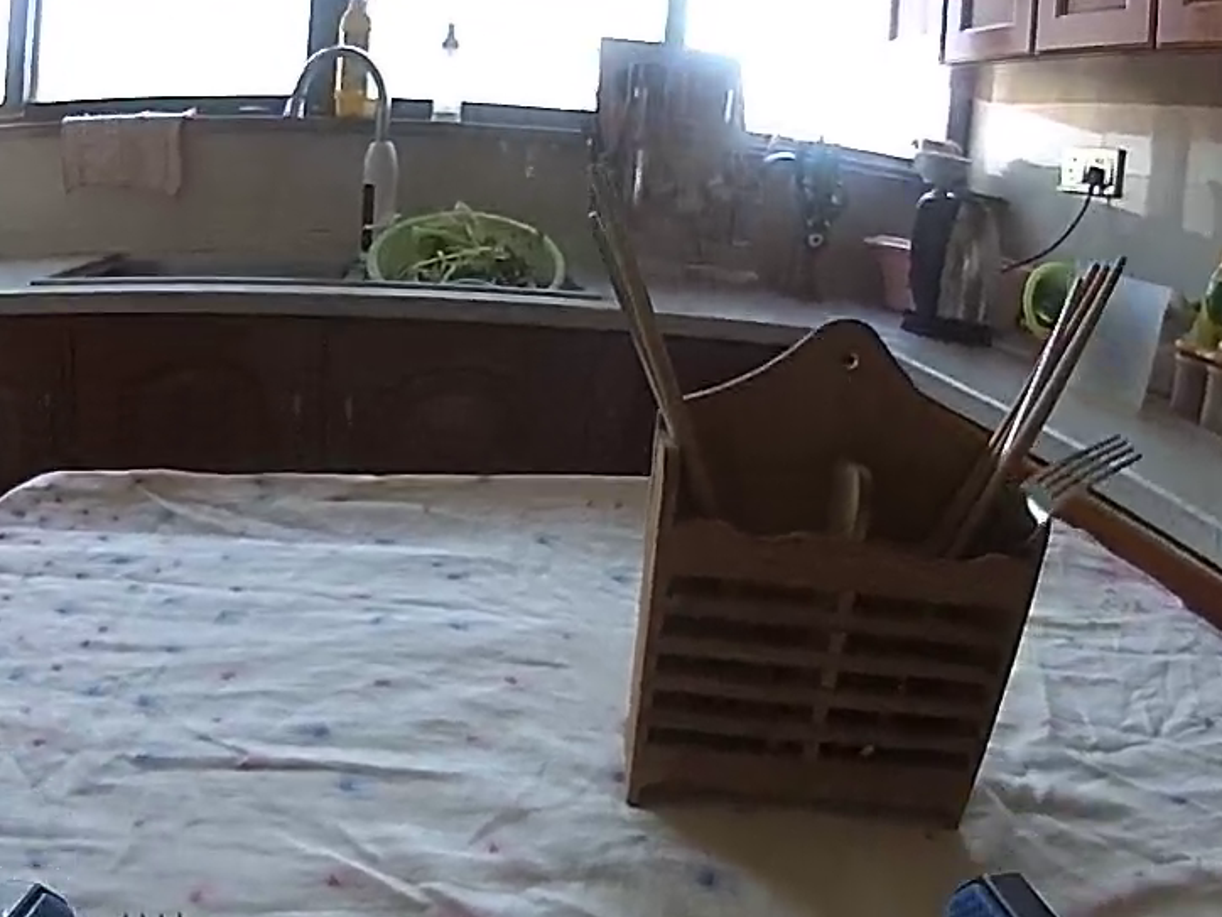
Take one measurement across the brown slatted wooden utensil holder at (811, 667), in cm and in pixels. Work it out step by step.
True size ≈ 19.0 cm
Edge pixels: (820, 806), (865, 326)
Size in the image = √((865 − 820)² + (806 − 326)²) = 482 px
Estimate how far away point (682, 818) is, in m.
0.39
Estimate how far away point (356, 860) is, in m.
0.35
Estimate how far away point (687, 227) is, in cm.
167.3
